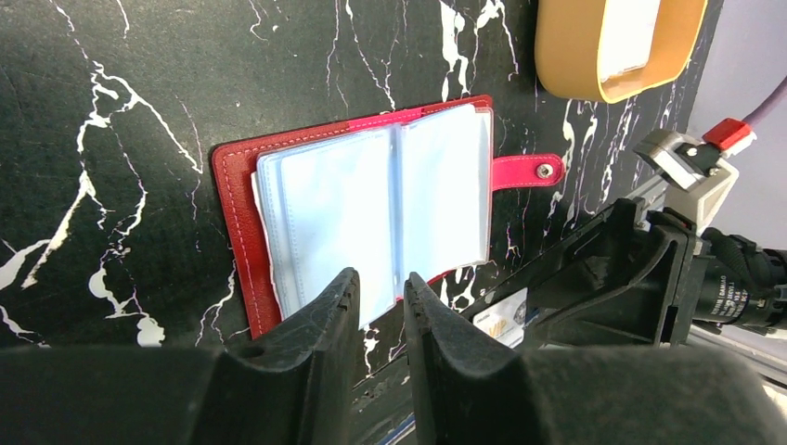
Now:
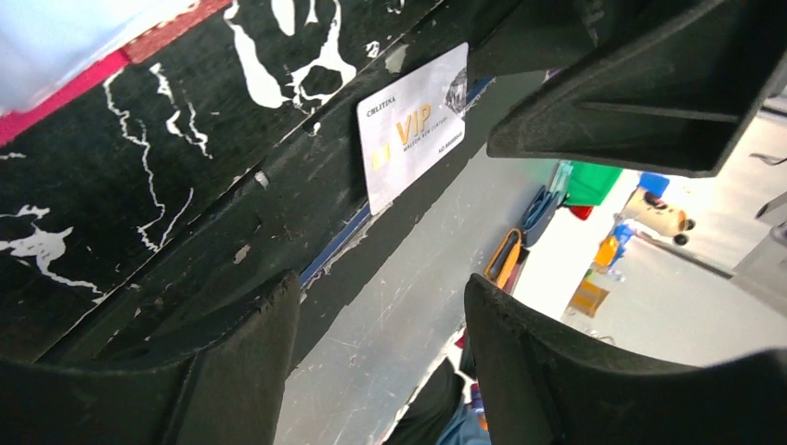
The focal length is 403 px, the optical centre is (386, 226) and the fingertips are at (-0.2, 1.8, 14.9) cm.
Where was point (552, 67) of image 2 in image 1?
[563, 305]
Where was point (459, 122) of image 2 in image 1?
[520, 330]
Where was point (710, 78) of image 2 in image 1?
[637, 320]
